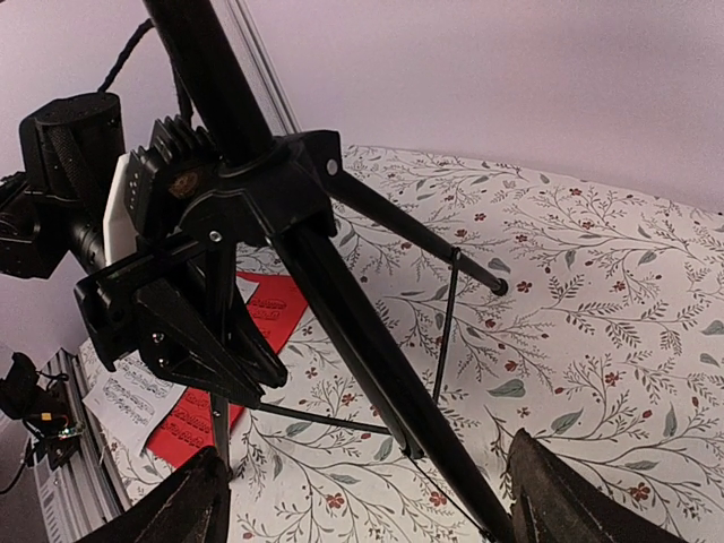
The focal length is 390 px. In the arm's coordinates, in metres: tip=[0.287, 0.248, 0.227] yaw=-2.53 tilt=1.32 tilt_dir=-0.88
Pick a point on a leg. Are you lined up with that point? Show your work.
Leg: at (345, 189)
Spot straight below the gripper: below the picture
Offset right in the picture ≈ 0.001 m
Offset up in the picture ≈ 0.107 m
Picture right, in the arm's axes = (cos(yaw), sin(yaw)) = (cos(-2.53), sin(-2.53)) = (-0.819, -0.574)
Picture up, in the arm's axes = (-sin(yaw), cos(yaw)) = (0.574, -0.819)
Move = offset right × picture right + offset up × picture up = 0.001 × (-0.819, -0.574) + 0.107 × (0.574, -0.819) = (0.061, -0.088) m
Goal = tip + move = (0.287, 0.248) + (0.061, -0.088) = (0.348, 0.160) m
Distance to move = √(0.061² + (-0.088)²) = 0.107 m
Lined up (within 0.02 m)? 0.107 ≥ 0.02, so no
